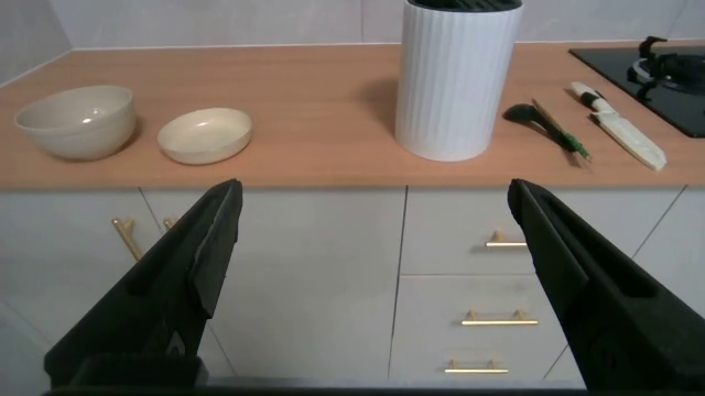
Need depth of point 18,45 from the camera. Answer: 76.8 cm
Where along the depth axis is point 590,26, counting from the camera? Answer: 86.8 cm
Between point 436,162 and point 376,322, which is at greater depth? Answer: Point 376,322
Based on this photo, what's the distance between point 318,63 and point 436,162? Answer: 44.7 cm
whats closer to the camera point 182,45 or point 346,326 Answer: Point 346,326
